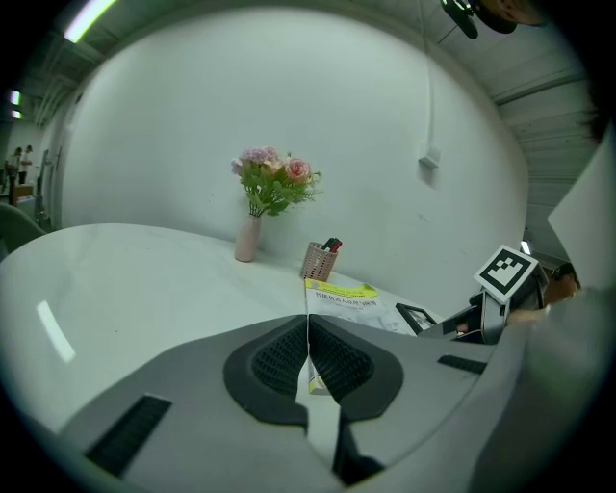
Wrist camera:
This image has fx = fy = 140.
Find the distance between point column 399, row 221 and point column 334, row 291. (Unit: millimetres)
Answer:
~419 millimeters.
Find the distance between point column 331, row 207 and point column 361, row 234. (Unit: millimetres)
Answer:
~154 millimeters.
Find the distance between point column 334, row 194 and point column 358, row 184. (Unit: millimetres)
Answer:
~101 millimeters.
